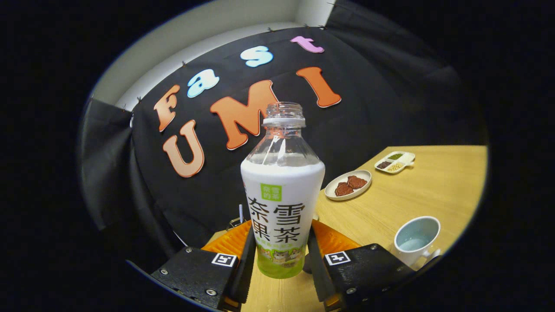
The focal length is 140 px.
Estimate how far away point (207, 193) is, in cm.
64.4
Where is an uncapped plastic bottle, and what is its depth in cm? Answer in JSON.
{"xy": [282, 203], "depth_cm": 8.1}
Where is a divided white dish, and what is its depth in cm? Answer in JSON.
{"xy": [396, 162], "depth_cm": 42.8}
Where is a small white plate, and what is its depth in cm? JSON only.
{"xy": [347, 185], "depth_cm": 48.7}
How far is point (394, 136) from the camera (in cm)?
65.7
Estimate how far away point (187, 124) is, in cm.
62.2
